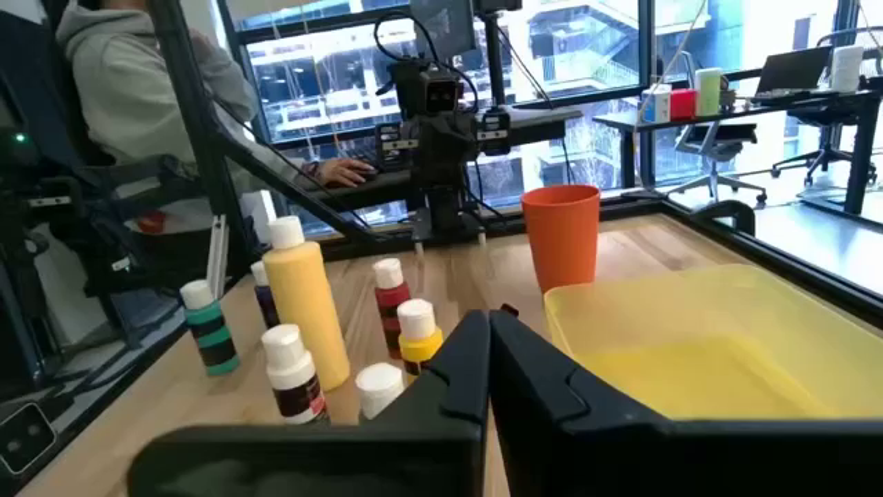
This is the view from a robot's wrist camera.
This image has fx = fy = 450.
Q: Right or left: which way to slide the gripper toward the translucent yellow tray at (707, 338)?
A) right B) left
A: A
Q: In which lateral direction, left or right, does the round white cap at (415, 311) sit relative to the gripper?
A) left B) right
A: A
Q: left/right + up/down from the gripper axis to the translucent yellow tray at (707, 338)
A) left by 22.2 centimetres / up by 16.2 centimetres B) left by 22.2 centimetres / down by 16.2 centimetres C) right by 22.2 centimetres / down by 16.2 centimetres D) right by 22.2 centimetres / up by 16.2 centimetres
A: C
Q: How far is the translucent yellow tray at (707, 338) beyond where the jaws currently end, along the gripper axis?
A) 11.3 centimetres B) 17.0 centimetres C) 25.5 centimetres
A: C
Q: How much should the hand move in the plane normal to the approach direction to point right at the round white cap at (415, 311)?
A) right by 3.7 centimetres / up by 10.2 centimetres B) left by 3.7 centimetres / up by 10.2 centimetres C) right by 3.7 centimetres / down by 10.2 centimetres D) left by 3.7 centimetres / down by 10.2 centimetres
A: D
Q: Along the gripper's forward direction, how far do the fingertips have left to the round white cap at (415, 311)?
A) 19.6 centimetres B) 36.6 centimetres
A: A
